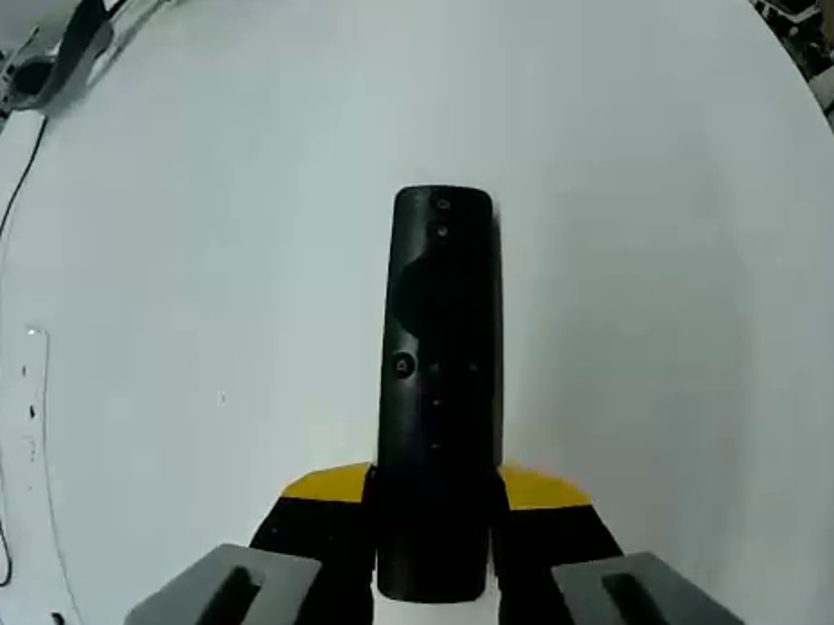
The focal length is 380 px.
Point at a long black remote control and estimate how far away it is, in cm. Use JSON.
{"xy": [432, 482], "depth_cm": 10.0}
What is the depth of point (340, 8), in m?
0.207
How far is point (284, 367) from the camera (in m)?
0.140
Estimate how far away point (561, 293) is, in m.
0.141
